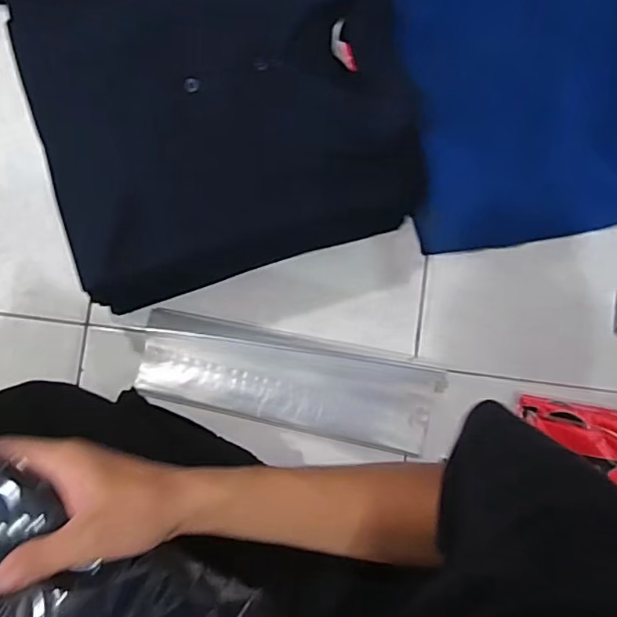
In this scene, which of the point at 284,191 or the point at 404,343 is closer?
the point at 284,191

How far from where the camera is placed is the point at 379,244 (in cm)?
69.0

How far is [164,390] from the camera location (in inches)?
23.88

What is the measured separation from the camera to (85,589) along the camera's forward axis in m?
0.310

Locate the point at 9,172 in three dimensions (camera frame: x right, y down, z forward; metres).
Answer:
(-0.357, -0.159, 0.641)

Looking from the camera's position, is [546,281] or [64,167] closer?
[64,167]

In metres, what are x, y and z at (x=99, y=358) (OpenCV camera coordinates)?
(-0.247, 0.061, 0.619)

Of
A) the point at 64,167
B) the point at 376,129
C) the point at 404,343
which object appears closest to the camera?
the point at 64,167

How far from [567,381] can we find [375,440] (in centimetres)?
25.7

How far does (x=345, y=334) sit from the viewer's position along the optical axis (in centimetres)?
67.3

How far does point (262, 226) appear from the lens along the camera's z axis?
61.6cm

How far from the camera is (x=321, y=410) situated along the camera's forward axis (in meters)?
0.641

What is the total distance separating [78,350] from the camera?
62.0 cm

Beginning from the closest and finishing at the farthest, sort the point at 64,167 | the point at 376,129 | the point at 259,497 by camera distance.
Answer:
the point at 259,497
the point at 64,167
the point at 376,129

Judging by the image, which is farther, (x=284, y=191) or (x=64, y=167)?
(x=284, y=191)

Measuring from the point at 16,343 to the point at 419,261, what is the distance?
498 mm

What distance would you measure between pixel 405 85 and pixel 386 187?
0.102 m

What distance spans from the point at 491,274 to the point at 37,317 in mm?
557

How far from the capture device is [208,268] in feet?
2.018

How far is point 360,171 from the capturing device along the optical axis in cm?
60.9

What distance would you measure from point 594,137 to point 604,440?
36.1cm

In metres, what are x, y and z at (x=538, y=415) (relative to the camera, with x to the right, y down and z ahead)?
(0.271, 0.129, 0.640)

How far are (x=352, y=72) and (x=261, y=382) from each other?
1.121ft
